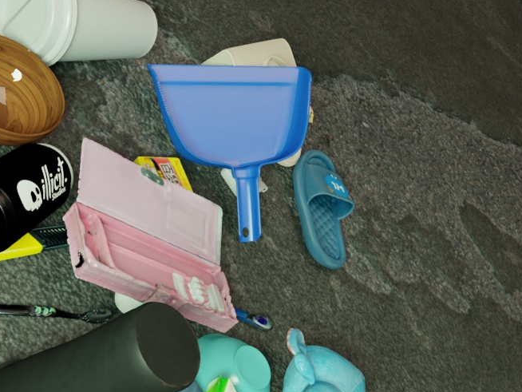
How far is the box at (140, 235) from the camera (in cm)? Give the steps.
Endpoints: (64, 219), (234, 306)
Physical span ≈ 22.0 cm
Span in pixels = √((234 − 64)² + (306 − 219)²) = 191 px
Focal length ≈ 730 px
Distance from the camera = focal length × physical span / span in pixels = 730 × 22.0 / 191 = 84.1 cm
